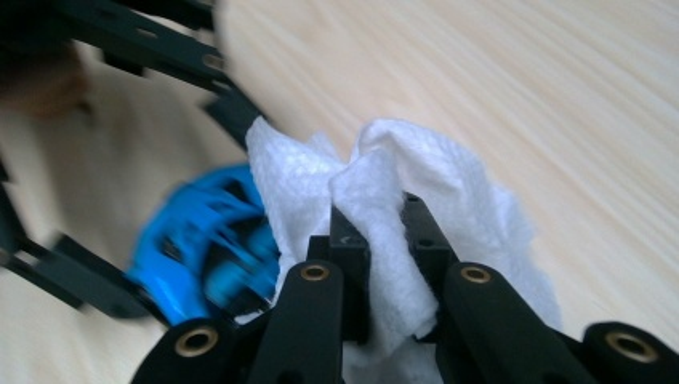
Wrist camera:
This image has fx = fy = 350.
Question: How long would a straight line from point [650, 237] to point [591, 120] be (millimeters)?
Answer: around 62 mm

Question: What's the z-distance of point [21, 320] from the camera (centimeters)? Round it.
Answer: around 13 cm

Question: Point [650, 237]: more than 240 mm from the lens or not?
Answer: nope

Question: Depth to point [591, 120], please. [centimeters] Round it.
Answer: around 17 cm

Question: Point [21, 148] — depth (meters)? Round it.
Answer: around 0.17 m

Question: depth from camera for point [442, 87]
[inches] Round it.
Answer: around 7 in

